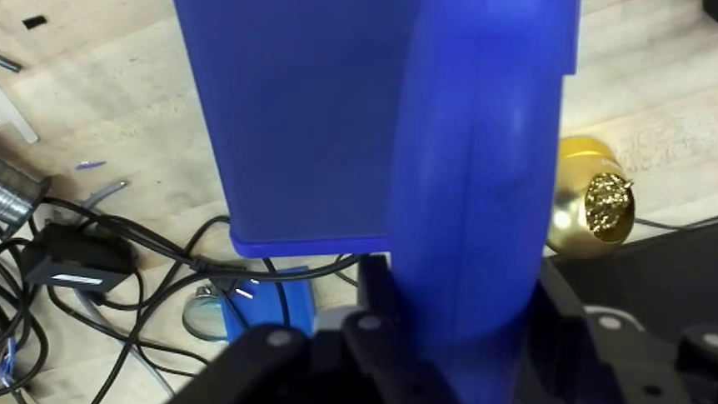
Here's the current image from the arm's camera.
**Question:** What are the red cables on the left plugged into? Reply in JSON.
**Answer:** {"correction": "The cables on the left are black, not red", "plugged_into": "unclear"}

**Question:** Work out how far the gold tip cleaner seen at (x=583, y=199) is from the camera's viewpoint. No need to be exact.
**Answer:** 403 mm

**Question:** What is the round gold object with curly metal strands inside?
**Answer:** A soldering tip cleaner

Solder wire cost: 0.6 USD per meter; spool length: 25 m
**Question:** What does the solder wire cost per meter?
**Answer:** The solder wire costs 0.6 USD per meter.

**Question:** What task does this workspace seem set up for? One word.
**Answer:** Soldering

